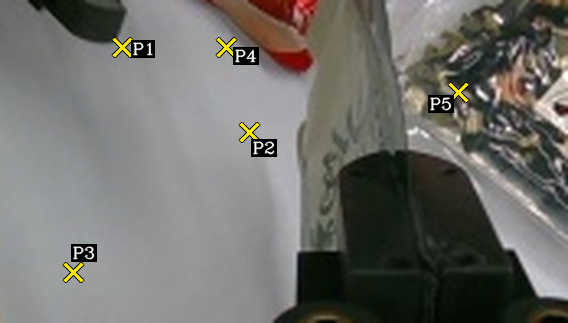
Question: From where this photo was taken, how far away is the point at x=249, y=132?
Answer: The point at x=249, y=132 sits 308 mm from the camera.

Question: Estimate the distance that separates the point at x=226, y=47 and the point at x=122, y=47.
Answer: The Euclidean distance from the point at x=226, y=47 to the point at x=122, y=47 measures 47 mm.

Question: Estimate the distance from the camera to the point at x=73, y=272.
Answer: The point at x=73, y=272 appears at a camera distance of 273 mm.

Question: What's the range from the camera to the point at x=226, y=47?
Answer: The camera's distance to the point at x=226, y=47 comes out to 330 mm.

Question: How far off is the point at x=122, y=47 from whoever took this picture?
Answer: Looking through the camera, the point at x=122, y=47 is about 326 mm away.

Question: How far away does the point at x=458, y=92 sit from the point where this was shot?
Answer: In this image, the depth of the point at x=458, y=92 is roughly 305 mm.

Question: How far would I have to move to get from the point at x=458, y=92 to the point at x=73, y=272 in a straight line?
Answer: Between the point at x=458, y=92 and the point at x=73, y=272, the distance is 174 mm.

